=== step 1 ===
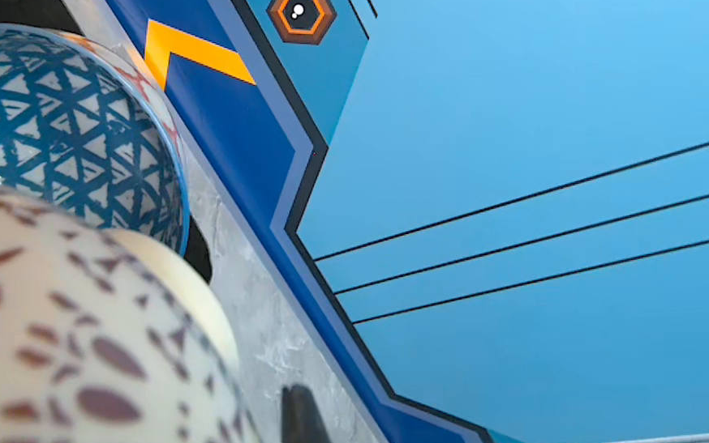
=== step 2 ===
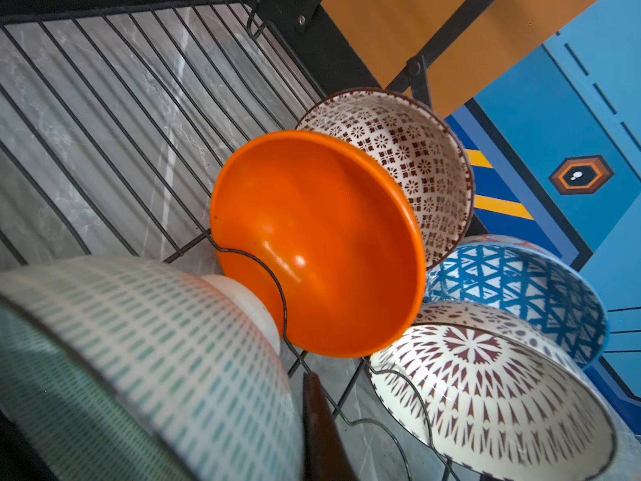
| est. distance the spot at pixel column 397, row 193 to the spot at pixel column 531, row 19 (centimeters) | 29.3 |
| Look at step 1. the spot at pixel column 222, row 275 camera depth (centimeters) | 38.4 |
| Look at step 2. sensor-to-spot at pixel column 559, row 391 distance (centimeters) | 17.2 |
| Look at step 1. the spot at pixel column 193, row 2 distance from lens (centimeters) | 35.6 |
